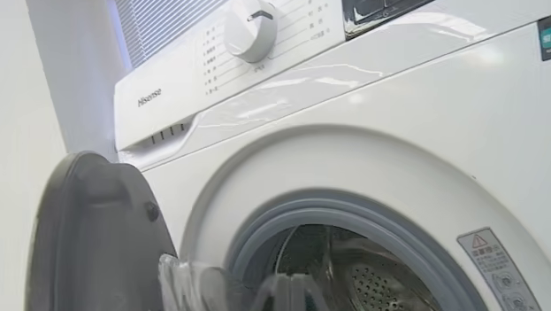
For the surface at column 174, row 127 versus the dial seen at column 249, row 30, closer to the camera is the dial seen at column 249, row 30.
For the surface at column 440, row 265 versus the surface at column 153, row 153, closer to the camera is the surface at column 440, row 265.
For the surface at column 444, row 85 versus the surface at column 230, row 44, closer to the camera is the surface at column 444, row 85.
